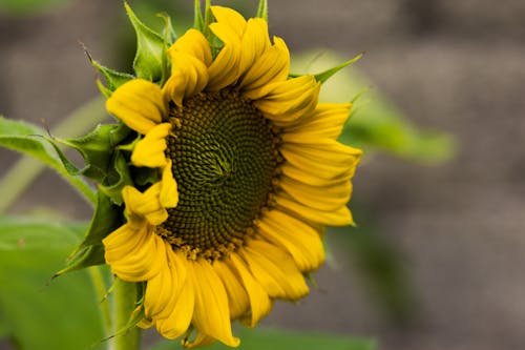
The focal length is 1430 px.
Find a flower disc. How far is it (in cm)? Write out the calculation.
Position in the image: (217, 171)
Opposite edges: (207, 255), (230, 91)
Size in the image = √((230 - 207)² + (255 - 91)²) = 166 px
True size ≈ 7.6 cm
Distance from the camera = focal length · true size / size in the image = 1430 · 7.6 / 166 = 65.5 cm
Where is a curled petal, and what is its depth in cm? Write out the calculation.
Position in the image: (211, 304)
Opposite edges: (197, 260), (224, 343)
Size in the image = √((224 - 197)² + (343 - 260)²) = 87 px
True size ≈ 3.8 cm
Distance from the camera = focal length · true size / size in the image = 1430 · 3.8 / 87 = 62.5 cm
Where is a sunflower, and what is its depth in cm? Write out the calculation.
Position in the image: (229, 183)
Opposite edges: (201, 344), (254, 19)
Size in the image = √((254 - 201)² + (344 - 19)²) = 329 px
True size ≈ 14.8 cm
Distance from the camera = focal length · true size / size in the image = 1430 · 14.8 / 329 = 64.3 cm
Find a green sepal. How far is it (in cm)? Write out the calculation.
Position in the image: (95, 235)
Opposite edges: (54, 278), (112, 203)
Size in the image = √((112 - 54)² + (278 - 203)²) = 95 px
True size ≈ 4.0 cm
Distance from the camera = focal length · true size / size in the image = 1430 · 4.0 / 95 = 60.2 cm
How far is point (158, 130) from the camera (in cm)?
59.2
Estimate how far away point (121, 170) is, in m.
0.592
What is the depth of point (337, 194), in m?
0.657
